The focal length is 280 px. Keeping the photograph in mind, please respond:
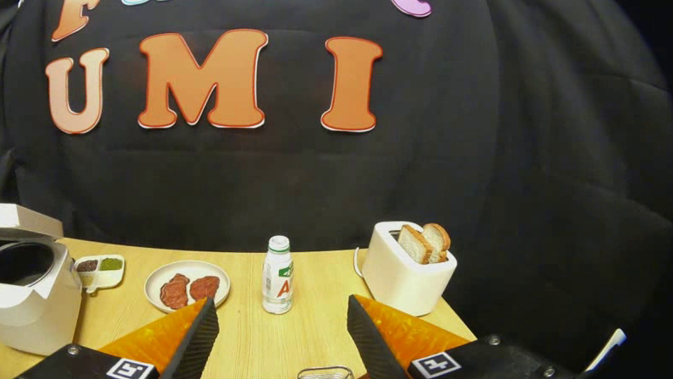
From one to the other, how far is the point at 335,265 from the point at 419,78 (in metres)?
0.644

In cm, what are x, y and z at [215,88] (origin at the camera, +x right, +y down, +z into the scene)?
(-29.4, -29.2, 58.4)

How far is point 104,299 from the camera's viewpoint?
378 mm

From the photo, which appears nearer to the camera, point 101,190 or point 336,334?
point 336,334

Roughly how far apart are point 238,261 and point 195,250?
18.6 centimetres

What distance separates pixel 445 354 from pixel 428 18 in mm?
935

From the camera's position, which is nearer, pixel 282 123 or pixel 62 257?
pixel 62 257

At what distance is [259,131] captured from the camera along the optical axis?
0.654 meters

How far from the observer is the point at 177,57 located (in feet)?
1.701

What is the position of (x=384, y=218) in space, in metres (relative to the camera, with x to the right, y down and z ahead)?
(0.153, 0.103, 0.838)

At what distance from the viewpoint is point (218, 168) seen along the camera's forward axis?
2.156 ft

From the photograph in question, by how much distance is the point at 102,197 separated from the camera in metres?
0.582

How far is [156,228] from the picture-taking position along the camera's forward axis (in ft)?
2.173

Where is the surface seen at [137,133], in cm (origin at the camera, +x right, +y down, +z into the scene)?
(-52.0, -17.2, 55.8)

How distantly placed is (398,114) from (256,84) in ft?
1.320

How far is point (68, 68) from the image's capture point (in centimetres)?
40.7

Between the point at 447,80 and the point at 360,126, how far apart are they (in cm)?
35.2

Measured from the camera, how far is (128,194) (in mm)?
603

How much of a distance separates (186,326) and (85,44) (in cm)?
89.3

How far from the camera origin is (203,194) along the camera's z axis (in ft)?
2.195

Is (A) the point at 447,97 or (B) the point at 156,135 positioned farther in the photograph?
(A) the point at 447,97
